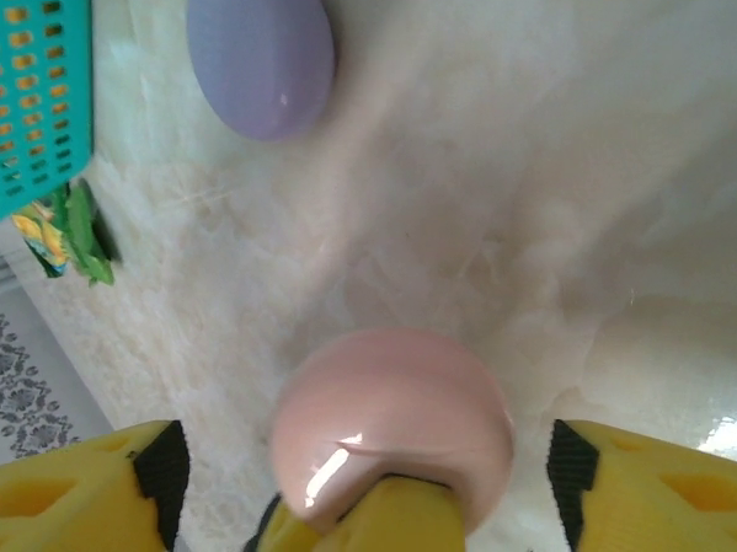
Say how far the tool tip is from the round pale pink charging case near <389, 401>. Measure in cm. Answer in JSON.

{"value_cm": 1.1}

